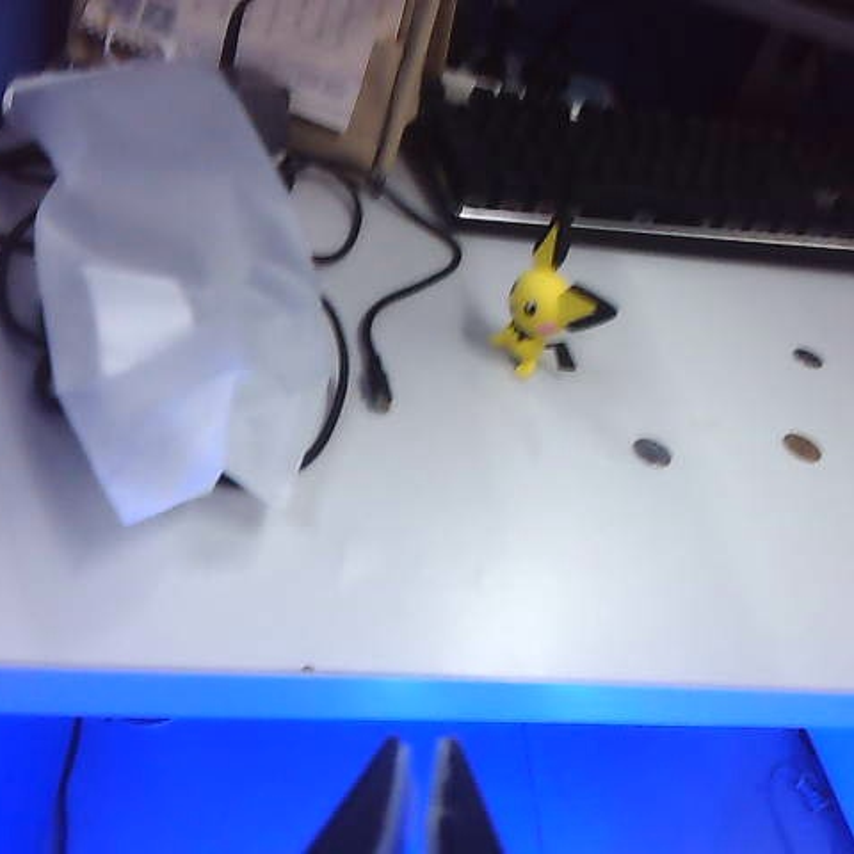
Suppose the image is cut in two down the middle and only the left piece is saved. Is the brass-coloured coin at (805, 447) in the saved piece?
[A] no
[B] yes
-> [A] no
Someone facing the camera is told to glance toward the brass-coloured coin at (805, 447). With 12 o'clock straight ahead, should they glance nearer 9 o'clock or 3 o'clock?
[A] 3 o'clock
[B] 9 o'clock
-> [B] 9 o'clock
